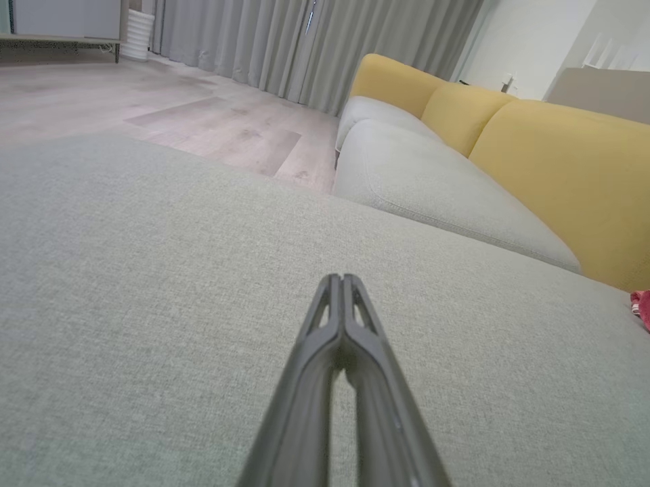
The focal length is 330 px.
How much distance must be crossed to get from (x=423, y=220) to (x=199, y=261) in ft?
1.669

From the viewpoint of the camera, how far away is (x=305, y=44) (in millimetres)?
3308

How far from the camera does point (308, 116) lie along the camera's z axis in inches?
117.81

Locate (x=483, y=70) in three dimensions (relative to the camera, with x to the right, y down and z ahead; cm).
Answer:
(123.8, -136.3, 255.7)

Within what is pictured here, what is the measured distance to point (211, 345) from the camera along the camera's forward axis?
0.627 ft

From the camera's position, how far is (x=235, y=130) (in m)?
1.942

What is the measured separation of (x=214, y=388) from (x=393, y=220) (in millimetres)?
334

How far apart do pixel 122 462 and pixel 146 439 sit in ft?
0.038

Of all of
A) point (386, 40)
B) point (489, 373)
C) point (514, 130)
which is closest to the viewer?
point (489, 373)

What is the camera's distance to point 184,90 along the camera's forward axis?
238.7 cm

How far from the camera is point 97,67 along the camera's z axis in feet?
7.267

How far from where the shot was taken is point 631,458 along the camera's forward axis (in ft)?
0.671

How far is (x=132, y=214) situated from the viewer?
0.907 feet

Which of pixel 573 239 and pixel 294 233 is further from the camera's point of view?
pixel 573 239

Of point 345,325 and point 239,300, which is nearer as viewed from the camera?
point 345,325

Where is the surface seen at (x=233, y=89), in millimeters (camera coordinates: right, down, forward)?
(-819, -1381, 3036)

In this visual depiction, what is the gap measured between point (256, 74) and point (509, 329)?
376.3 centimetres

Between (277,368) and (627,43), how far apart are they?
224.6 centimetres

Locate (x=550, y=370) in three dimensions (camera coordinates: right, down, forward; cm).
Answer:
(18.4, 10.4, 25.4)

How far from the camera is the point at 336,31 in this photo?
3231mm

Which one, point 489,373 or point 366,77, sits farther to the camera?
point 366,77

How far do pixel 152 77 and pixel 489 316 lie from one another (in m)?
2.870

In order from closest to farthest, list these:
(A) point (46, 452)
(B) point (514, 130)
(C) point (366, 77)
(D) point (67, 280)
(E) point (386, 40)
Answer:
(A) point (46, 452), (D) point (67, 280), (B) point (514, 130), (C) point (366, 77), (E) point (386, 40)
